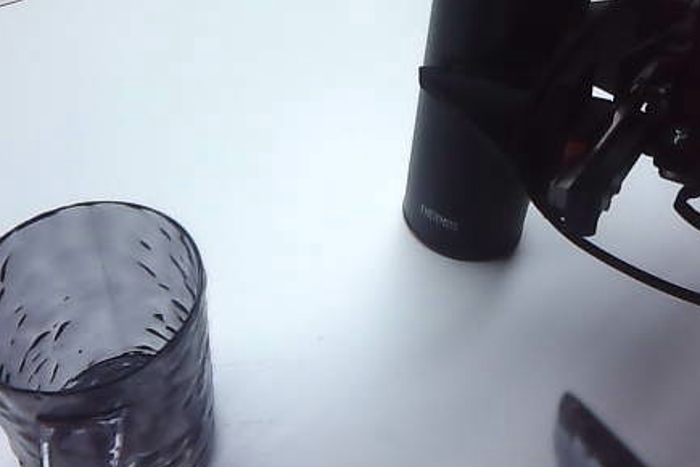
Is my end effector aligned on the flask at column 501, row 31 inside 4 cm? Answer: No.
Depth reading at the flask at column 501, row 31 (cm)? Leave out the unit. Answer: 29.2
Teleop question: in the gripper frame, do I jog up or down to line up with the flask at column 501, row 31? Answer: down
